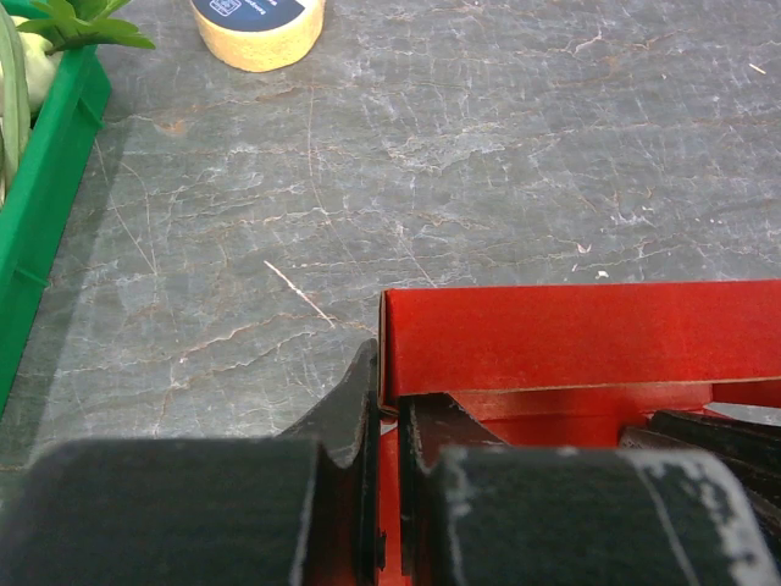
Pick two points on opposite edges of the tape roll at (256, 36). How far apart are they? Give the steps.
Real size: about 9.1 cm
Edges: (201, 36), (317, 36)
Size in the image = 317 - 201 = 116 px
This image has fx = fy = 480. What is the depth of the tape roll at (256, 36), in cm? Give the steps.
Distance = focal length * real size / size in the image = 480 * 9.1 / 116 = 37.7 cm
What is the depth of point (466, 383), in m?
0.093
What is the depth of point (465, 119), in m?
0.401
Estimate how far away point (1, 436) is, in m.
0.289
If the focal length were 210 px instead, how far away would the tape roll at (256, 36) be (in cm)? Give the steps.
Distance = focal length * real size / size in the image = 210 * 9.1 / 116 = 16.5 cm
